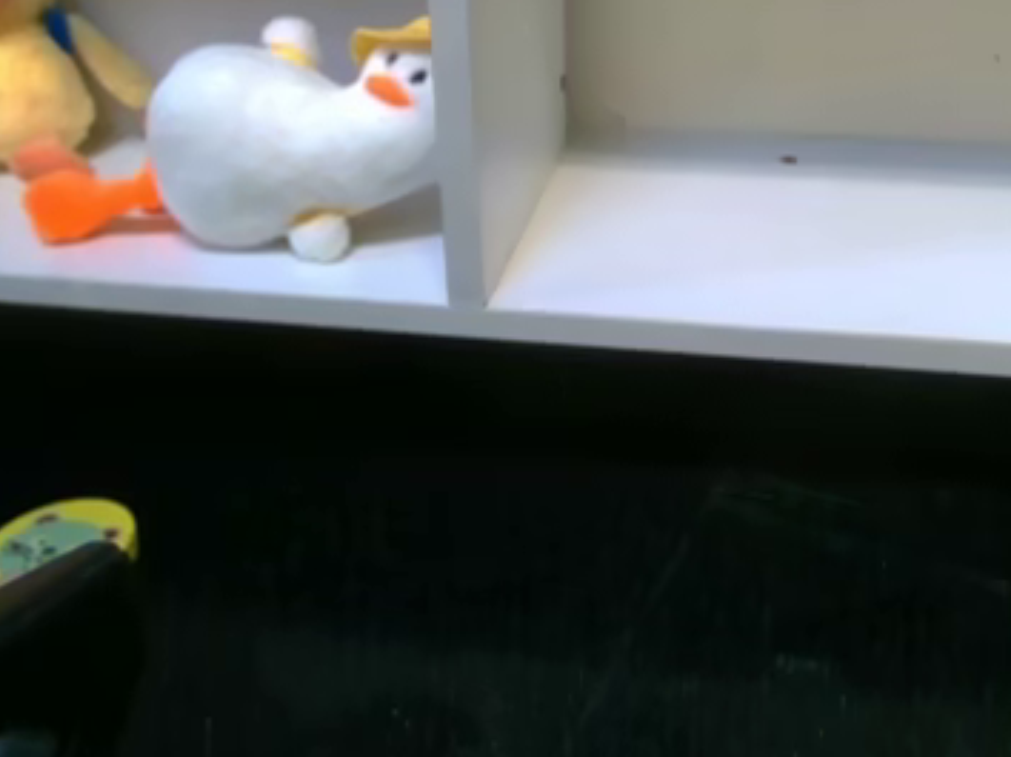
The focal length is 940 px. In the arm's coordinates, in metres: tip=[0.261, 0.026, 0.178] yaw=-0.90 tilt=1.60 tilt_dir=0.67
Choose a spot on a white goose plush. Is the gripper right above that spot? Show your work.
White goose plush: pixel (284, 152)
Spot straight below the gripper: below the image
Error right in the image ≈ -0.113 m
Error up in the image ≈ 0.243 m
Image right, in the arm's axes = (cos(yaw), sin(yaw)) = (cos(-0.90), sin(-0.90)) = (0.622, -0.783)
Image up, in the arm's axes = (-sin(yaw), cos(yaw)) = (0.783, 0.622)
Move = error right * image right + error up * image up = -0.113 * (0.622, -0.783) + 0.243 * (0.783, 0.622) = (0.120, 0.240) m
Goal = tip + move = (0.261, 0.026) + (0.120, 0.240) = (0.381, 0.266) m
Distance to move = sqrt(0.120^2 + 0.240^2) = 0.268 m
Lined up (within 0.02 m)? 0.268 >= 0.02, so no
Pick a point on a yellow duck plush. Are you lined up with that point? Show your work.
Yellow duck plush: pixel (4, 55)
Spot straight below the gripper: below the image
Error right in the image ≈ -0.267 m
Error up in the image ≈ 0.338 m
Image right, in the arm's axes = (cos(yaw), sin(yaw)) = (cos(-0.90), sin(-0.90)) = (0.622, -0.783)
Image up, in the arm's axes = (-sin(yaw), cos(yaw)) = (0.783, 0.622)
Move = error right * image right + error up * image up = -0.267 * (0.622, -0.783) + 0.338 * (0.783, 0.622) = (0.099, 0.419) m
Goal = tip + move = (0.261, 0.026) + (0.099, 0.419) = (0.360, 0.445) m
Distance to move = sqrt(0.099^2 + 0.419^2) = 0.431 m
Lined up (within 0.02 m)? 0.431 >= 0.02, so no
